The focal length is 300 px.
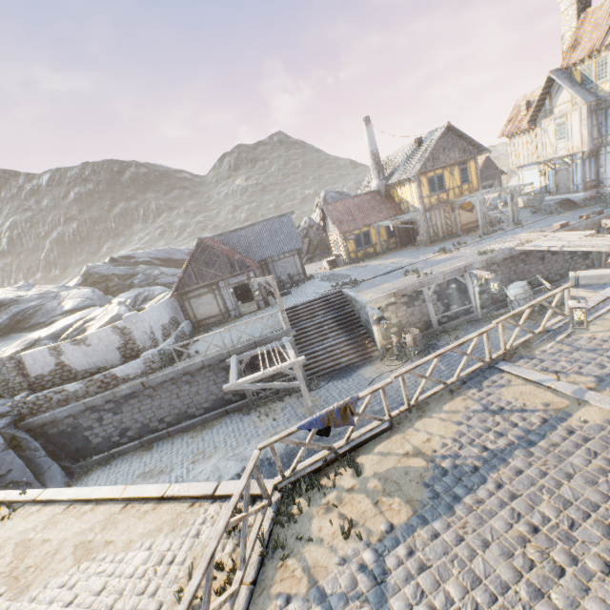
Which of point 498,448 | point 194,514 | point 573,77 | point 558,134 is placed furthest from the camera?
point 558,134

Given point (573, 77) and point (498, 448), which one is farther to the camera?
point (573, 77)

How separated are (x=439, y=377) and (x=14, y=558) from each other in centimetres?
1498

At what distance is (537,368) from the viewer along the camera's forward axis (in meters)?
7.99

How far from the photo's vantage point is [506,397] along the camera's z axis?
24.0 ft

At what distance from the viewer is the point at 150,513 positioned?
715 centimetres

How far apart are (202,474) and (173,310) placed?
1127cm

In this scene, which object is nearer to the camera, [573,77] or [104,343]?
[104,343]

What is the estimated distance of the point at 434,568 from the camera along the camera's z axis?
4.56m

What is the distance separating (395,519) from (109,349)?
52.8 feet

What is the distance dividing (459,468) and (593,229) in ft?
71.8

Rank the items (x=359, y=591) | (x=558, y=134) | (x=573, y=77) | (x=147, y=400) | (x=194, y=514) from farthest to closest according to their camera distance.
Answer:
(x=558, y=134), (x=573, y=77), (x=147, y=400), (x=194, y=514), (x=359, y=591)

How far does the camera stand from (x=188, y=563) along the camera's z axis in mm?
5727

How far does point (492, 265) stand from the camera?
18.5m

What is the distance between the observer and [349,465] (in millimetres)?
6688

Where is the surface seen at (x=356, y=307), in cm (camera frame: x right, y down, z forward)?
(324, 15, 1903)

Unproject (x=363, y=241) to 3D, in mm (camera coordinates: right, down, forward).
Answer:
(5480, -5926, 28516)

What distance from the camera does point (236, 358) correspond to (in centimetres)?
1552

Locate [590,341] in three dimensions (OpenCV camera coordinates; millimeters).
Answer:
(7831, 1007, 8367)

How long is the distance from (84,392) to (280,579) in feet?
49.0

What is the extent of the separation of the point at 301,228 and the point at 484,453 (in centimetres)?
3386

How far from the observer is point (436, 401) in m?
7.91

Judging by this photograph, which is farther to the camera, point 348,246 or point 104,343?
point 348,246
